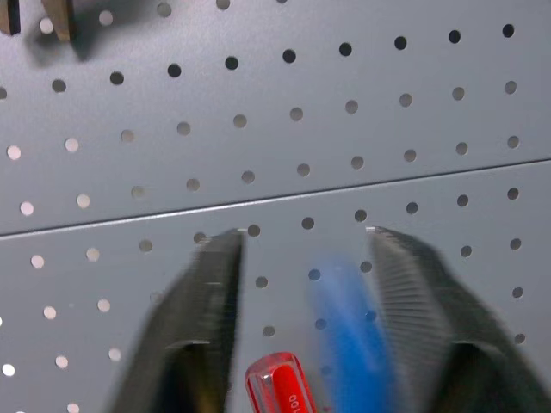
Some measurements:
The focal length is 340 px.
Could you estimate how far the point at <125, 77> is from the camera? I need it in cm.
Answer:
14.6
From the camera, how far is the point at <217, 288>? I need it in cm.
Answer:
7.1
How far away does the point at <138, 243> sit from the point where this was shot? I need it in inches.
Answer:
6.1
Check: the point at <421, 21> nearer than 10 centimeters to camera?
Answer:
no
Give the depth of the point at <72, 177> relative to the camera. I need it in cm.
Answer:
15.0
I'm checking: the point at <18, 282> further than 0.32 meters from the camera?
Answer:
no
